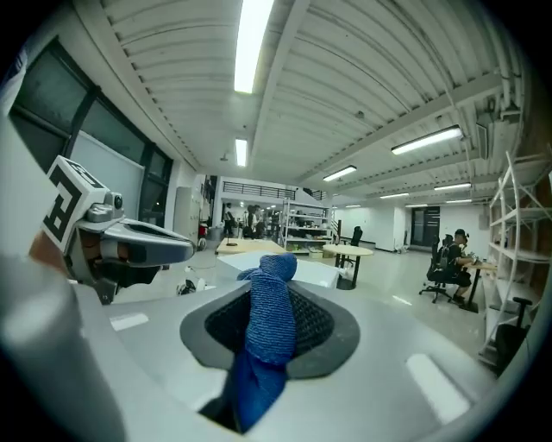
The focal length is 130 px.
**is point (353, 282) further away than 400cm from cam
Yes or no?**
No.

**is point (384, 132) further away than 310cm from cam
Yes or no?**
No.

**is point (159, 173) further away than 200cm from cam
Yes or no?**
Yes.

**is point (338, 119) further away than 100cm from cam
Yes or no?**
Yes.

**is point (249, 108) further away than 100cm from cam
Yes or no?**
Yes.

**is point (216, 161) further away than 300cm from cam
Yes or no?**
Yes.

